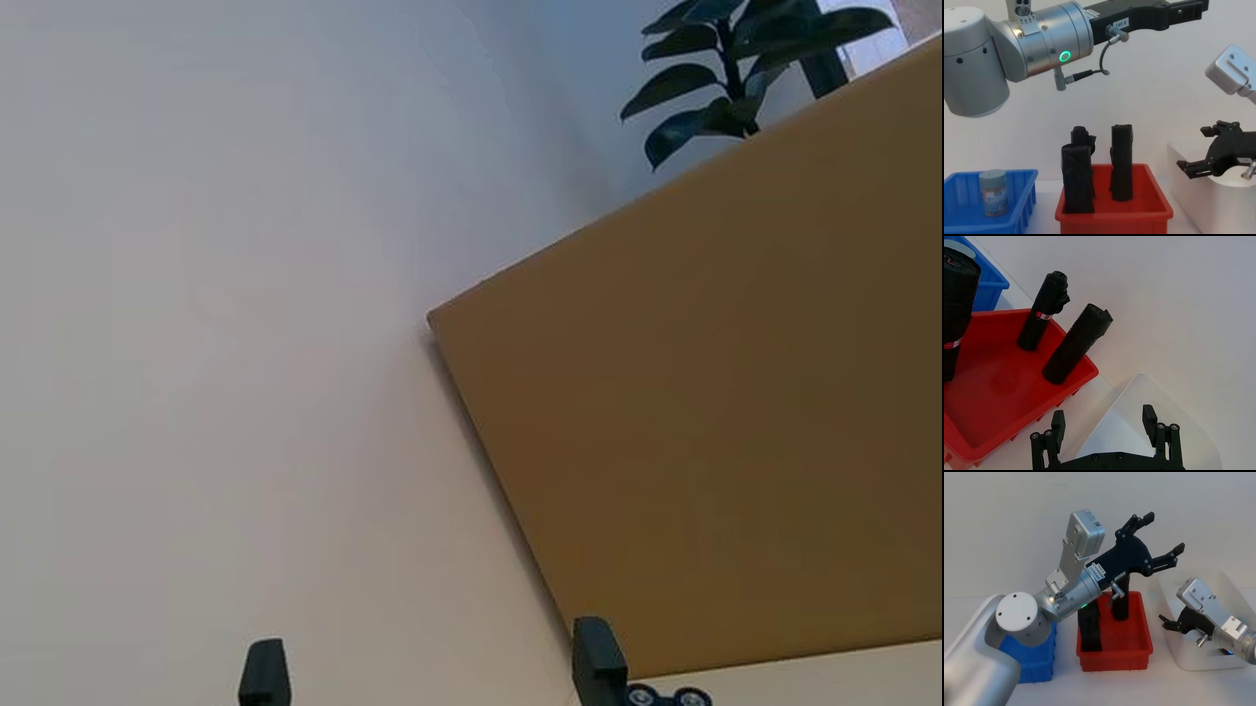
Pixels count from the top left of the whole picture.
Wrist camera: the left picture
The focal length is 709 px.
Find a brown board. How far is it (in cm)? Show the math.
Pixel: (740, 413)
Edges: (695, 170), (916, 641)
Span in the image = sqrt((916 - 695)^2 + (641 - 170)^2) = 520 px
Real span: about 51.9 cm
Distance from the camera = focal length * real span / span in the image = 709 * 51.9 / 520 = 70.8 cm
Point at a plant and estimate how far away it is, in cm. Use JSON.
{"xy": [740, 54], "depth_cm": 151.0}
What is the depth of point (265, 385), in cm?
64.2
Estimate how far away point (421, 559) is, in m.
0.732
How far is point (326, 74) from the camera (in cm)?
86.9
